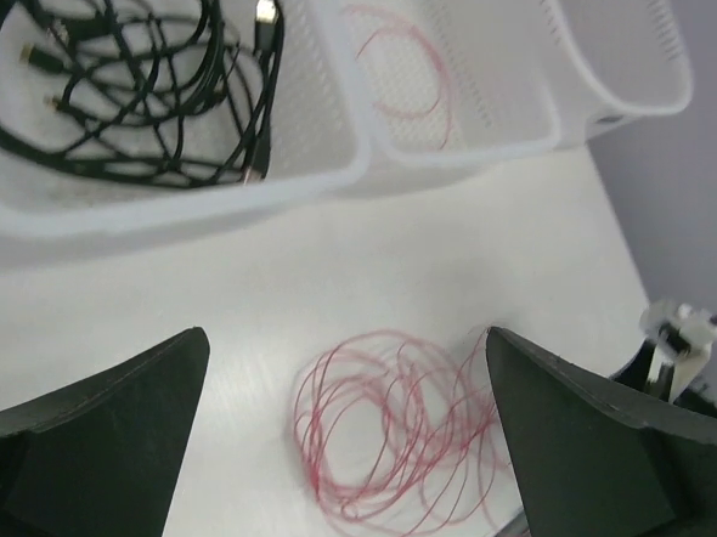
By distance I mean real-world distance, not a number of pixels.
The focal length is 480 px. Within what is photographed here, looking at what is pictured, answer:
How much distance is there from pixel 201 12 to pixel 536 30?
13.60 inches

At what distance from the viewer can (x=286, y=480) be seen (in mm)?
381

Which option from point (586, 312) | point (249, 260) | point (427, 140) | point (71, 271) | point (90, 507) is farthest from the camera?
point (586, 312)

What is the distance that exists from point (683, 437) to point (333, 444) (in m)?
0.375

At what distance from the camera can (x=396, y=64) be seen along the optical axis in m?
0.571

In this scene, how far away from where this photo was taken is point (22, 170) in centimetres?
34.1

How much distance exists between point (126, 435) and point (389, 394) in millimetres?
375

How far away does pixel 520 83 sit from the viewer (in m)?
0.548

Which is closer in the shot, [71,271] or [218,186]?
[71,271]

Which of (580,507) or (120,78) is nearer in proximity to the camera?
(580,507)

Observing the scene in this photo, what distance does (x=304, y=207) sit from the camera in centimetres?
45.8

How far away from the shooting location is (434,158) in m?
0.409

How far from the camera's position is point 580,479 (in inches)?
3.51

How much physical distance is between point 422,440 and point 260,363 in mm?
179

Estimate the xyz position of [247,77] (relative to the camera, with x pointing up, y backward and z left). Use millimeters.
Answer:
(173, -434, 103)

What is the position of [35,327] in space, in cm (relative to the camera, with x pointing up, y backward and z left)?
(-4.1, -32.0, 22.6)

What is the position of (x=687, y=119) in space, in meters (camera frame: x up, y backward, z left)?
(0.215, -0.703, -0.473)

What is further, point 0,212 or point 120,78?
point 120,78

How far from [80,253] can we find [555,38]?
49.8cm

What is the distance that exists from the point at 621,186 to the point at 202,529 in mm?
778

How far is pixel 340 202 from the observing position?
1.579 feet

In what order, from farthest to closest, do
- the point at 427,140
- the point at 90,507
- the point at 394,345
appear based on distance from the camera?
the point at 427,140 > the point at 394,345 > the point at 90,507

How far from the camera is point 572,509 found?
0.301ft
